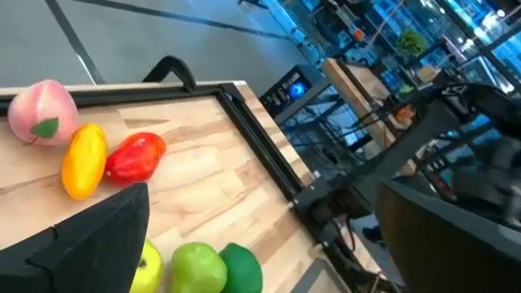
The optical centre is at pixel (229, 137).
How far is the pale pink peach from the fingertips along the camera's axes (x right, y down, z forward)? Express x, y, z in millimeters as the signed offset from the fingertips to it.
-230, -61, 301
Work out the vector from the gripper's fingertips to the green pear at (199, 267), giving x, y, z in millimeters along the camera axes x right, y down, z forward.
-48, 142, 322
